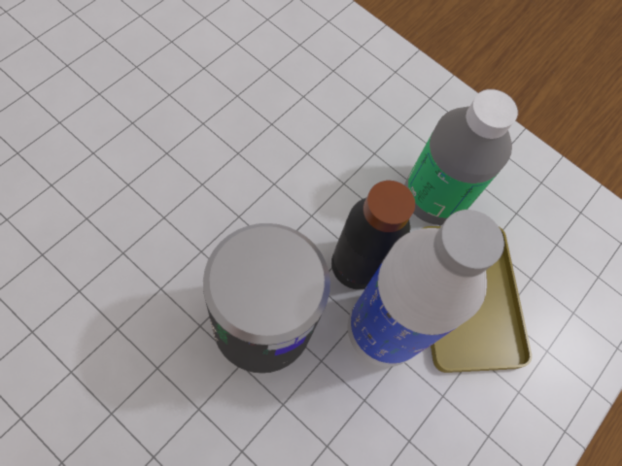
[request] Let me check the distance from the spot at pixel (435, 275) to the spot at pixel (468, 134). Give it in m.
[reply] 0.14
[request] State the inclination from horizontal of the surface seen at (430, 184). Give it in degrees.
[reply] 90
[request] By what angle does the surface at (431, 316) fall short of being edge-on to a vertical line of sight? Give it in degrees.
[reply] 24
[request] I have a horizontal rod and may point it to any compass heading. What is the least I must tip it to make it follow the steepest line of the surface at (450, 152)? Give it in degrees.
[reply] 58
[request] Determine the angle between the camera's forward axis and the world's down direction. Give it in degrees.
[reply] 24
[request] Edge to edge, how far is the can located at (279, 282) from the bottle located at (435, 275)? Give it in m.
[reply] 0.03
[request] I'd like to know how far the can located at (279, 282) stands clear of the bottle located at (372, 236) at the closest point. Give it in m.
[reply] 0.03
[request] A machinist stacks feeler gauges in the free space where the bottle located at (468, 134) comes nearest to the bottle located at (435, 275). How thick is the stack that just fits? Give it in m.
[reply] 0.07
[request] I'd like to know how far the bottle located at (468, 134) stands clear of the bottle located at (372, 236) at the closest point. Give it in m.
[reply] 0.05
